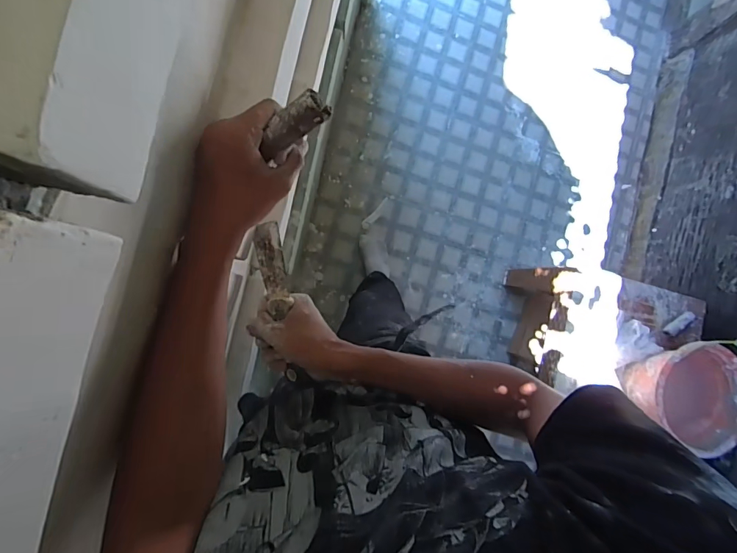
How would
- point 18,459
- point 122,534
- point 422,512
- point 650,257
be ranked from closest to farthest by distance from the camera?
point 18,459 → point 422,512 → point 122,534 → point 650,257

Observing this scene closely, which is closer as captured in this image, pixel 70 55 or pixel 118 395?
pixel 70 55

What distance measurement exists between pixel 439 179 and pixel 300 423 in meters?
1.278

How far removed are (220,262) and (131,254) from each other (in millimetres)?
69

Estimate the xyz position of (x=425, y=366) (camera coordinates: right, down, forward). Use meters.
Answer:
(0.064, 0.099, 0.454)

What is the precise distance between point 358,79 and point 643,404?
1.391 m

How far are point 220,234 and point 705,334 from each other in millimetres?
1356

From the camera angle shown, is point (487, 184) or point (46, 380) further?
point (487, 184)

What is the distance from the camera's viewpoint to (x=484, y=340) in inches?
60.38

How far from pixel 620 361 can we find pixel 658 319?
193 mm

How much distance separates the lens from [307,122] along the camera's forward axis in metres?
0.356

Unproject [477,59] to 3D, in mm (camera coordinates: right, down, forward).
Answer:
(428, -845, 1583)

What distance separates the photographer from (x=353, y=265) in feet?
4.932

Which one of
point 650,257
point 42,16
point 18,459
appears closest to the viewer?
point 42,16

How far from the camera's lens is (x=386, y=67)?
1552mm

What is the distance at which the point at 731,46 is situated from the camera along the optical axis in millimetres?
1279

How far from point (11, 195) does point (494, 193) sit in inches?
60.40

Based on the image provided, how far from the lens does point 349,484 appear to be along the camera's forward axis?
1.118ft

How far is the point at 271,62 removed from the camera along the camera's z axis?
1.408 feet

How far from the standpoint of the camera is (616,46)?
5.198 feet

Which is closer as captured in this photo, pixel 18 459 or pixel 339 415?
pixel 18 459

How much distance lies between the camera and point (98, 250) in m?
0.196

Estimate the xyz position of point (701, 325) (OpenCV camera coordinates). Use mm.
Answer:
(970, 142, 1116)
